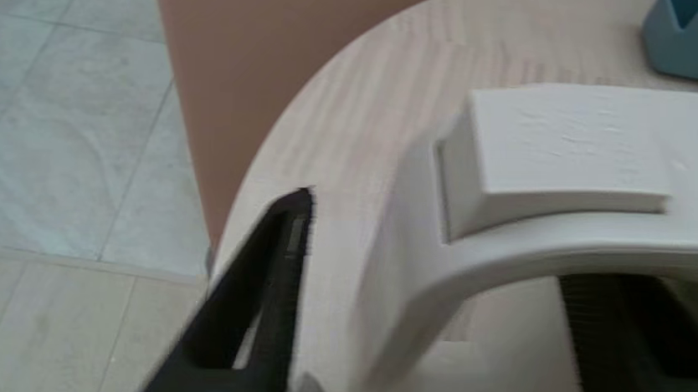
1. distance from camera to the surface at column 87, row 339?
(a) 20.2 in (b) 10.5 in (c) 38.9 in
c
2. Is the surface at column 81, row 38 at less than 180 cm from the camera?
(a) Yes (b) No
a
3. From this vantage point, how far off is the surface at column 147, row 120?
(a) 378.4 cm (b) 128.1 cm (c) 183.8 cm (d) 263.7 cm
b
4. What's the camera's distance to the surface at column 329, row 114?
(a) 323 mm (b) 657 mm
a
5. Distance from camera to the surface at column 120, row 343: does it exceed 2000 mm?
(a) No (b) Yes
a
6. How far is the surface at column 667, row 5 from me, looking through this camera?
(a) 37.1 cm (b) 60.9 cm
a
